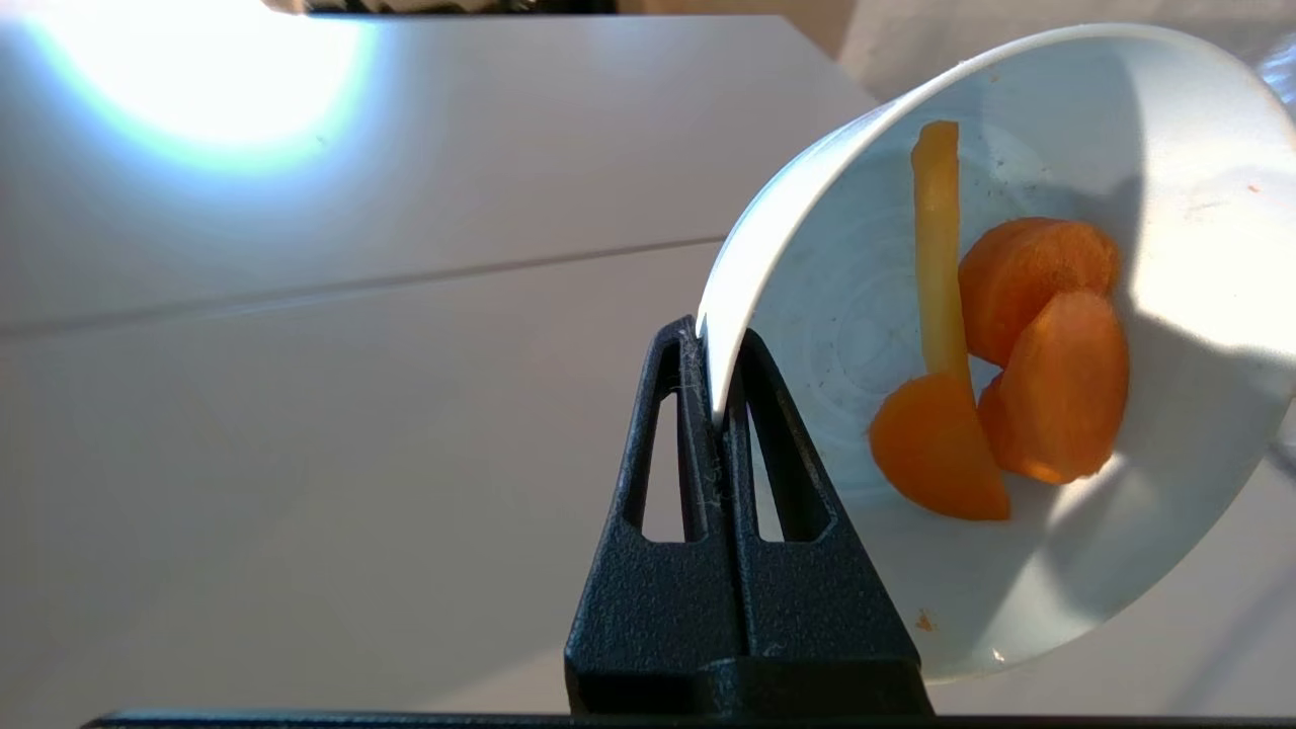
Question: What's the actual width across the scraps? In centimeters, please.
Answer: approx. 3.2 centimetres

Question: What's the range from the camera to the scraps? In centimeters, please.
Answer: approx. 16.7 centimetres

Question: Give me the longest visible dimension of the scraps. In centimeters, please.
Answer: approx. 5.0 centimetres

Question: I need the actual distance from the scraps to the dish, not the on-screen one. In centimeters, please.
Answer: approx. 5.0 centimetres

